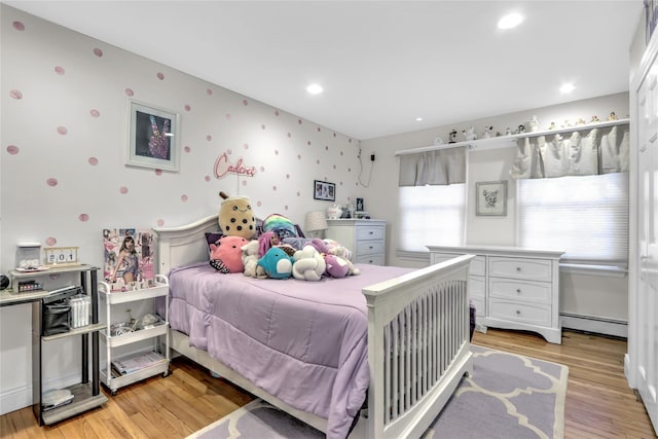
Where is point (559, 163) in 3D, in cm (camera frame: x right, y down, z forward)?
(244, -59, 330)

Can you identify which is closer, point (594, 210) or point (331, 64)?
point (331, 64)

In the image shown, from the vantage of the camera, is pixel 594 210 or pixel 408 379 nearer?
pixel 408 379

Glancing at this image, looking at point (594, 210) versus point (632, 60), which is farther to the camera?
point (594, 210)

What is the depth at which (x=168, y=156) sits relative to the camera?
2.61 metres

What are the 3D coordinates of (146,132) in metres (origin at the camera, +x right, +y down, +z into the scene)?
(-1.44, -0.69, 2.47)

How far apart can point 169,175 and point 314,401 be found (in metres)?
2.12

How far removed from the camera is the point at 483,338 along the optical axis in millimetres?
3113

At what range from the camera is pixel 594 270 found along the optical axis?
320 cm

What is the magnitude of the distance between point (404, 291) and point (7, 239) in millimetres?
2323

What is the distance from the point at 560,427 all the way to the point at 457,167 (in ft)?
9.58

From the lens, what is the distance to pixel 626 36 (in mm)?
2162

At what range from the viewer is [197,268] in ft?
8.31

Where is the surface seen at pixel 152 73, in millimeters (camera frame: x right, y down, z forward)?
(-1420, -1176, 2516)

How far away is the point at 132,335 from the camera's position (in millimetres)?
2166

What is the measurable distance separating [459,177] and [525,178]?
0.73 metres

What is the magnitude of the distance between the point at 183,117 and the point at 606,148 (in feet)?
13.1

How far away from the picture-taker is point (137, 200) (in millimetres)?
2426

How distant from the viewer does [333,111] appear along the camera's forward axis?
3.64 metres

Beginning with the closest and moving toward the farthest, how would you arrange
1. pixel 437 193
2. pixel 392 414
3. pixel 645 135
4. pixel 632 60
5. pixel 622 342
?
pixel 392 414, pixel 645 135, pixel 632 60, pixel 622 342, pixel 437 193

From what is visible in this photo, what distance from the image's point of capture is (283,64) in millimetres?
2561

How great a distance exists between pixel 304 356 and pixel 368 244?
2.74 m

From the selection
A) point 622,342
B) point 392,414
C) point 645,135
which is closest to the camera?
point 392,414
